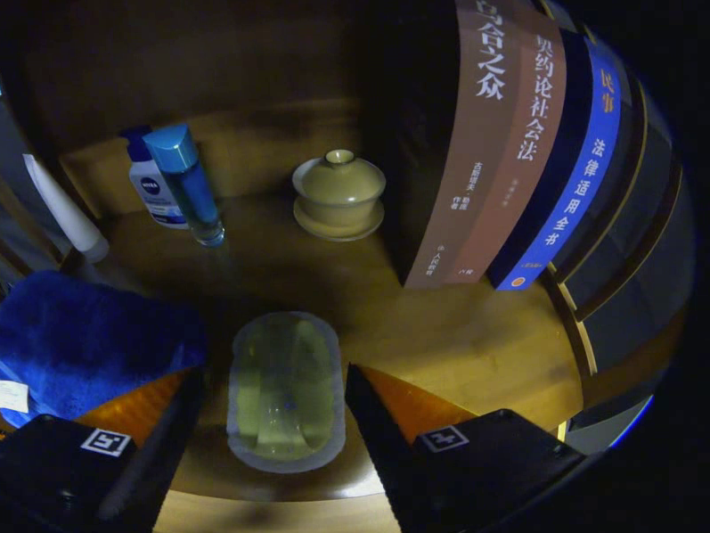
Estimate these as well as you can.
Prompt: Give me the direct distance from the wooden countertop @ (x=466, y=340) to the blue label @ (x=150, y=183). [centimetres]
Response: 31.7 centimetres.

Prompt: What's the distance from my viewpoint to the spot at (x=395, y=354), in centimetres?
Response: 20.7 centimetres.

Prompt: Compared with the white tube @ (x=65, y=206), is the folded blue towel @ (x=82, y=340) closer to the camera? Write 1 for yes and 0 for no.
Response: 1

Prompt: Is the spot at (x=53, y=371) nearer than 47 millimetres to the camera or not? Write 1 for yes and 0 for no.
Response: 0

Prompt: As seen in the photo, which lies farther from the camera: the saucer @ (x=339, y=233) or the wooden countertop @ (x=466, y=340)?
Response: The saucer.

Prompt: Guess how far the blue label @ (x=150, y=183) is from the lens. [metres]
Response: 0.209 metres.

